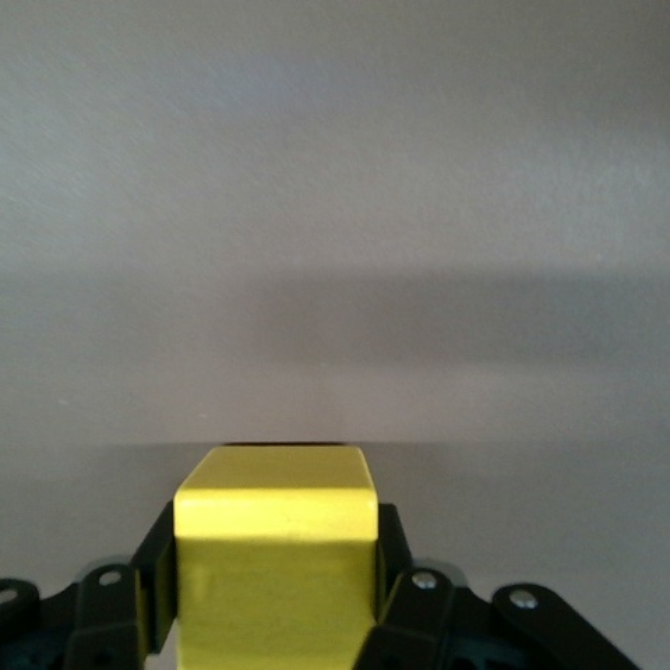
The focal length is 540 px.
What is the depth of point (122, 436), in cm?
17.9
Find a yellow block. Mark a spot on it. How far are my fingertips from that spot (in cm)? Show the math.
Where the fingertips would meet: pixel (284, 533), depth: about 16.4 cm
Yellow block: pixel (275, 522), depth: about 13.2 cm
Ahead = object depth - fingertip depth = 13.2 - 16.4 = -3.2 cm
Right of the fingertips: about 0.0 cm
Down from the fingertips: about -1.4 cm
Straight-line distance = sqrt(ahead^2 + right^2 + down^2) = sqrt((-3.2)^2 + 0.0^2 + (-1.4)^2) = 3.5 cm
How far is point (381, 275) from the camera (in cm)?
17.2
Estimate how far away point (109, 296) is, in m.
0.170
